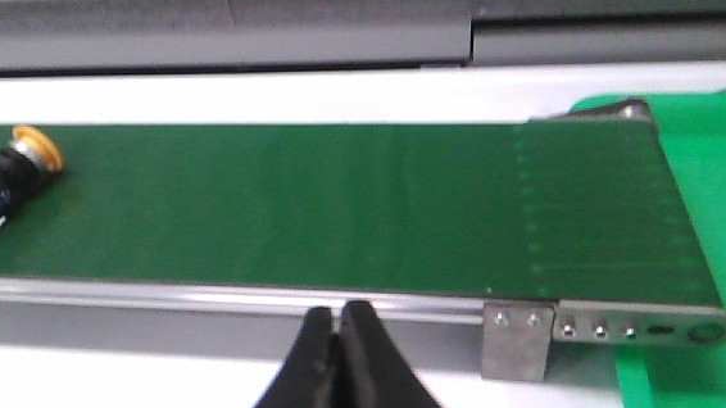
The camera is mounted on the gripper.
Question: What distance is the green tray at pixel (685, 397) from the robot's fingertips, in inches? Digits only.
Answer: 11.8

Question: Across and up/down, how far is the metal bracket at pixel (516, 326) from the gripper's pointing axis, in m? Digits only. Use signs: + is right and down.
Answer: [+0.088, +0.113]

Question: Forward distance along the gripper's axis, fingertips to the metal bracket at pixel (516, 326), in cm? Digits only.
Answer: 18.0

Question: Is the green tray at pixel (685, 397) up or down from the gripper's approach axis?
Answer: down

